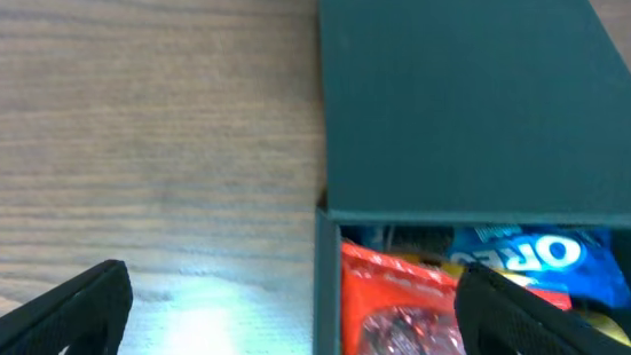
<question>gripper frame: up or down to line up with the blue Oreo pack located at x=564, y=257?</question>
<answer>Shift down.</answer>
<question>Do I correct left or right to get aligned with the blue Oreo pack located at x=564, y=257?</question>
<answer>Going by the photo, right.</answer>
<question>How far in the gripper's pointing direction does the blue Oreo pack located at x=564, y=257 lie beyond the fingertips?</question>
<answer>4.1 inches forward.</answer>
